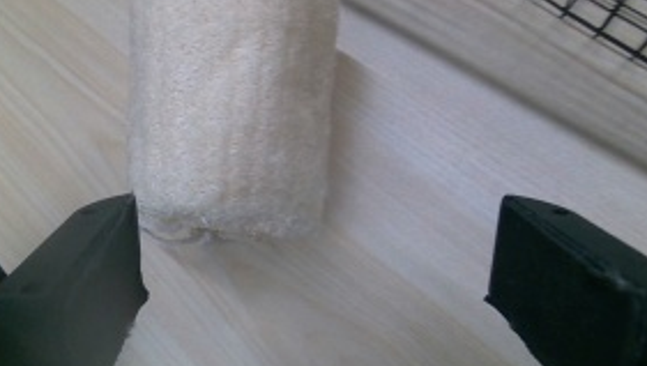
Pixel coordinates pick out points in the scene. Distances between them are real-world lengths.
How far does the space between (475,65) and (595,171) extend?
5.1 centimetres

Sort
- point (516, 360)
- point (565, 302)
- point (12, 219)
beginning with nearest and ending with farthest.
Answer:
1. point (565, 302)
2. point (516, 360)
3. point (12, 219)

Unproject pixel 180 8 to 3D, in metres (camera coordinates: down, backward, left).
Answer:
(-0.048, -0.136, 0.040)

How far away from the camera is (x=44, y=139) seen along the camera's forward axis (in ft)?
0.709

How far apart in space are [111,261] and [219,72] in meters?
0.067

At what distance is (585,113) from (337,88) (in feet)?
0.270

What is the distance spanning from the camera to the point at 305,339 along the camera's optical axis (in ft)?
0.571

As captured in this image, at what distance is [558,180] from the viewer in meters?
0.167

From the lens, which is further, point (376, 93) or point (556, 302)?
point (376, 93)

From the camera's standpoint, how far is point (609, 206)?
0.162 metres

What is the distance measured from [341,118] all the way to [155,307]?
102 mm

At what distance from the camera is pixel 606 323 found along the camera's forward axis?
0.244 feet

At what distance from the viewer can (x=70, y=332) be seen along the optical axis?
0.065 metres

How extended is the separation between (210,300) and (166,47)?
0.095 meters

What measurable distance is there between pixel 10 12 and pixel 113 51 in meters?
0.072

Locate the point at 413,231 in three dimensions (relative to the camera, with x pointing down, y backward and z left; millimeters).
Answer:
(16, -173, -30)

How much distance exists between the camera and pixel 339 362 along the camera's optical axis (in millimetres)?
170

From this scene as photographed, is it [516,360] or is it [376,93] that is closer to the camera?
[516,360]

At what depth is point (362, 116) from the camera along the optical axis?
186 mm

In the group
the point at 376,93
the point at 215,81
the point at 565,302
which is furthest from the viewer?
the point at 376,93

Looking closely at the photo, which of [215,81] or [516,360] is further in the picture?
[516,360]

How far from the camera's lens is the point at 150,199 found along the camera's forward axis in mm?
133

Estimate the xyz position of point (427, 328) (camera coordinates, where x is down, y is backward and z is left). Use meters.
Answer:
(0.047, -0.166, -0.033)
